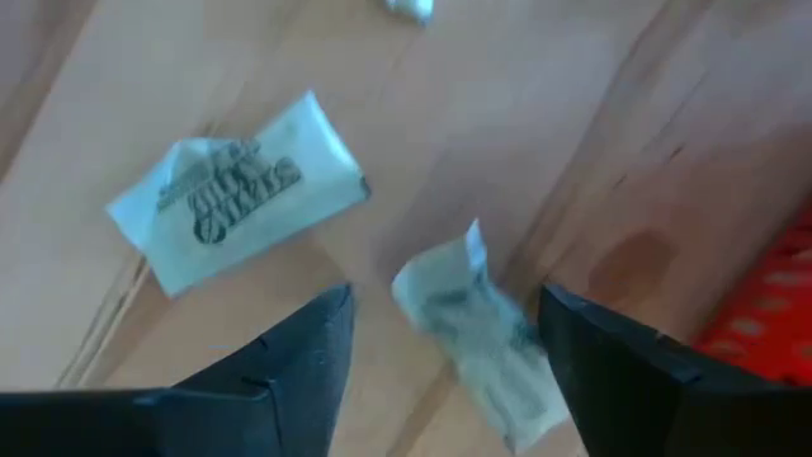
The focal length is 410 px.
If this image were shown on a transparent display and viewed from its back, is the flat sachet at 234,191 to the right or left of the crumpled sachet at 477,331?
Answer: right
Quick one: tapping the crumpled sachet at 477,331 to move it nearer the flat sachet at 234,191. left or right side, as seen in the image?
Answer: right
